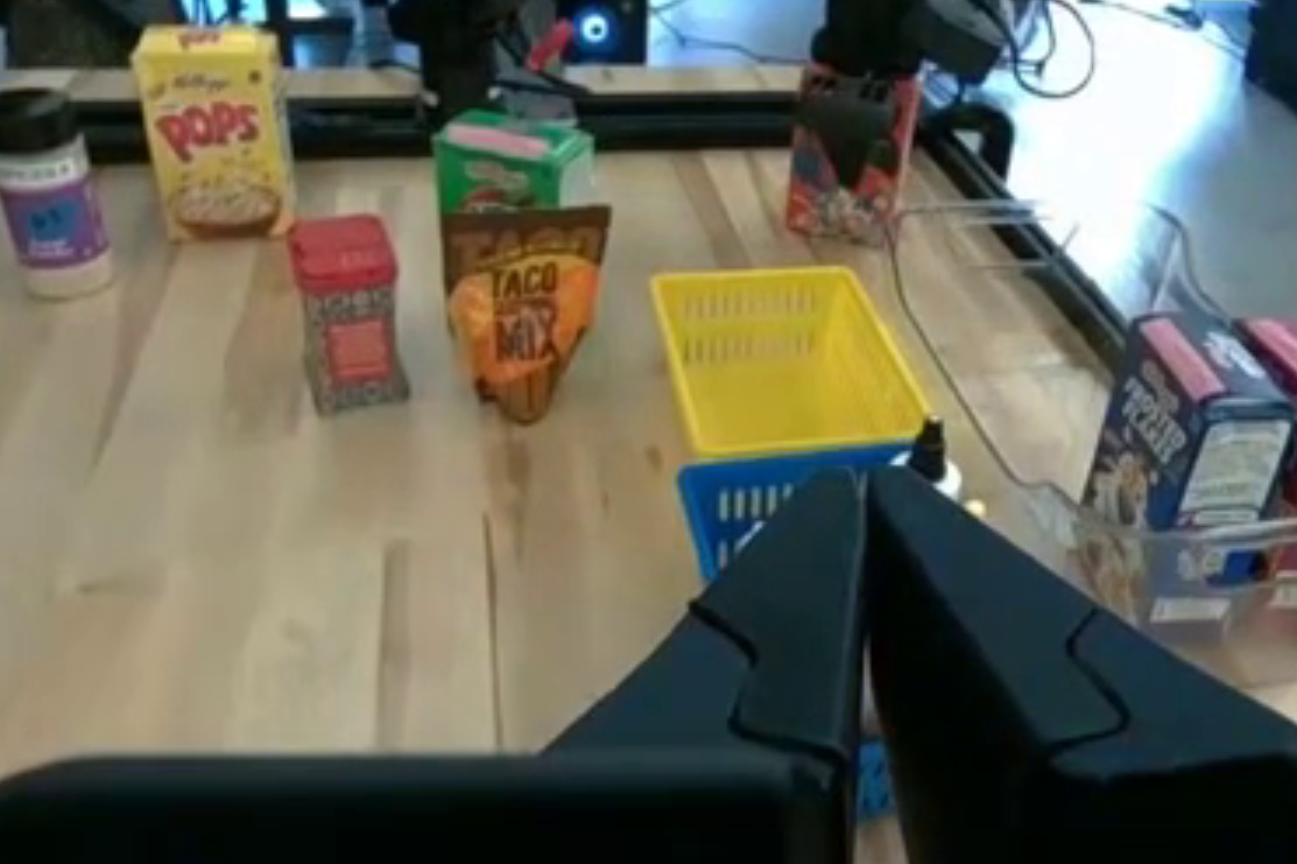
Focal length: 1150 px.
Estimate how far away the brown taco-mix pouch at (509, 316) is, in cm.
56.3
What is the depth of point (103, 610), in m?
0.458
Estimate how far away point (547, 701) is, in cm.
44.1
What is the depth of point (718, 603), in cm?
7.7
